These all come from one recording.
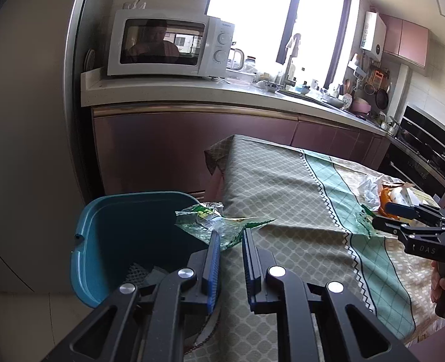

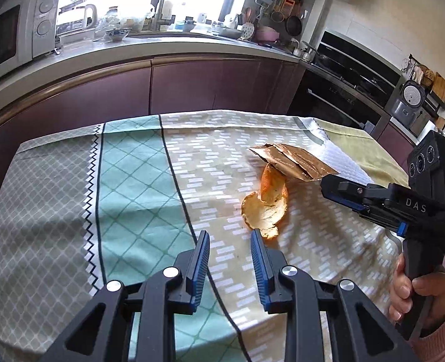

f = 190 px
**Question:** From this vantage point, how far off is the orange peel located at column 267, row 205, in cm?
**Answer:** Roughly 19.0 cm from the viewpoint.

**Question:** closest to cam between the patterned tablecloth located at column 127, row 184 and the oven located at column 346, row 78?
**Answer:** It's the patterned tablecloth.

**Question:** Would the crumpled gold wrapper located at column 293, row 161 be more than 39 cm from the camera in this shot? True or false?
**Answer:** false

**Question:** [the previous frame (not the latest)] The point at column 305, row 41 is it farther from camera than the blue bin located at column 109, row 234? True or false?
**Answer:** true

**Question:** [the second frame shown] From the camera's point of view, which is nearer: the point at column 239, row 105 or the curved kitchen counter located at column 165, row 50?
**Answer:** It's the curved kitchen counter located at column 165, row 50.

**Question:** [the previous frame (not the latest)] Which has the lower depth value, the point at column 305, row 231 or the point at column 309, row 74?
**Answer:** I'd say the point at column 305, row 231.

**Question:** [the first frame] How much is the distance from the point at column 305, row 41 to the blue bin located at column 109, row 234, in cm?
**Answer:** Roughly 182.5 cm.

